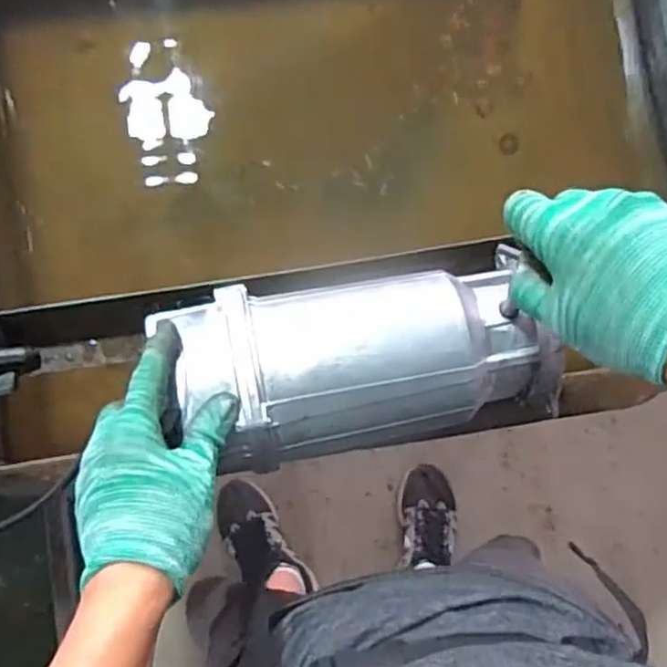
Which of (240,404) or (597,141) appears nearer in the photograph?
(240,404)

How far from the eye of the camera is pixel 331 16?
83.4 cm

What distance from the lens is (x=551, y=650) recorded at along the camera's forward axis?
368 millimetres

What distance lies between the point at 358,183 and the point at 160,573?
0.551 m

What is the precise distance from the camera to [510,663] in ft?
1.152

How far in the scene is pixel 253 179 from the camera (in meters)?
0.809

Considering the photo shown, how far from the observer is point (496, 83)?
846 mm

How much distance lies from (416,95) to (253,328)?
18.40 inches

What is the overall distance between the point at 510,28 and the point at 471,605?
0.696 meters

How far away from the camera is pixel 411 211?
2.746 feet

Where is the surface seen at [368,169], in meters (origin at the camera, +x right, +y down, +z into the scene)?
(0.044, -0.190, 0.824)

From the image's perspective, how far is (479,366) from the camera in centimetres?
49.6

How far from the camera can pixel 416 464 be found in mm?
1380

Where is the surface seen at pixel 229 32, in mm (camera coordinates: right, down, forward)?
(-116, -342, 816)

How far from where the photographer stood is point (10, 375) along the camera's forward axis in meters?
0.588

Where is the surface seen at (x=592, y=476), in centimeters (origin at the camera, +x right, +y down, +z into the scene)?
(52.8, 29.4, 137.7)

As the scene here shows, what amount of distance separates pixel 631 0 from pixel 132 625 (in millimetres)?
777

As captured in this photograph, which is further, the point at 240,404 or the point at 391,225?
the point at 391,225

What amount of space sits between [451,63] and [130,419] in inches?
24.95

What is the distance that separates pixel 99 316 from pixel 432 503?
0.900m
